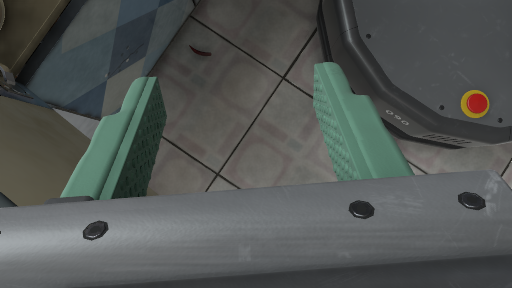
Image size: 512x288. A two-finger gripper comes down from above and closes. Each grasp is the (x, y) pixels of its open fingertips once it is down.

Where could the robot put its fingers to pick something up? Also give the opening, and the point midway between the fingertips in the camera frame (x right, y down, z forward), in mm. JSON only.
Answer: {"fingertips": [[197, 62], [204, 44]], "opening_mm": 46, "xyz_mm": [-130, -214, 902]}

